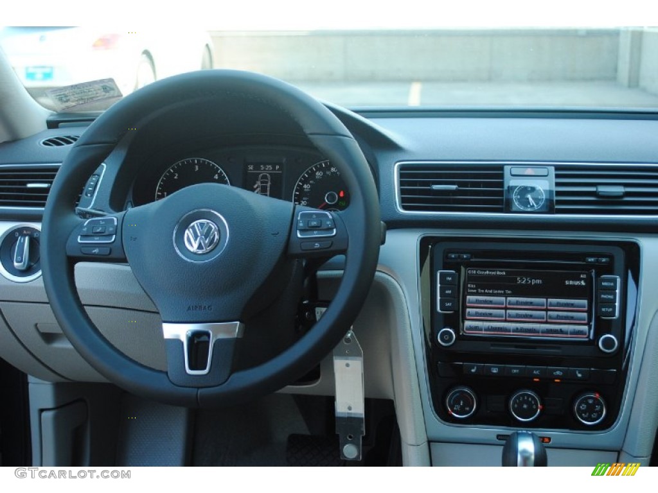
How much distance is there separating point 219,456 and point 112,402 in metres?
0.44

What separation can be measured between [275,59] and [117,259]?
1758mm

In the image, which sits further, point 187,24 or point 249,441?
point 249,441

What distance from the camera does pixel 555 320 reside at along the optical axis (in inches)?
72.2

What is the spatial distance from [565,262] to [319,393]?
31.9 inches

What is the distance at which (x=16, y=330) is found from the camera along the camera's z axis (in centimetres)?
211

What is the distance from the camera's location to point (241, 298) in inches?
57.2

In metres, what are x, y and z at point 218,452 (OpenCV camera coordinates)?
(-0.40, 0.76, 2.62)

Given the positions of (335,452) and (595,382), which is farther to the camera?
(335,452)

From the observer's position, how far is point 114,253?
5.03 ft

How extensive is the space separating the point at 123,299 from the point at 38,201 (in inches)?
16.7

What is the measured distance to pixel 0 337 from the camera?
2.15m

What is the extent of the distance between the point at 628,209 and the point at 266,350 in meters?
0.98

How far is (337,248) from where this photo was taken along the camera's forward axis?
57.7 inches

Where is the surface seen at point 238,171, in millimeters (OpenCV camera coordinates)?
(-251, -209, 1982)

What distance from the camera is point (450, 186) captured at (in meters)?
1.87

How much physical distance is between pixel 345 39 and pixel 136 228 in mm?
1573

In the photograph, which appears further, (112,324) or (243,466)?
(243,466)

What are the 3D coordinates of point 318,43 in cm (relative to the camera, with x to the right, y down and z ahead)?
(-4, -82, 291)

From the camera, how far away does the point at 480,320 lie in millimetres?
1871

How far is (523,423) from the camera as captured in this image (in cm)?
195
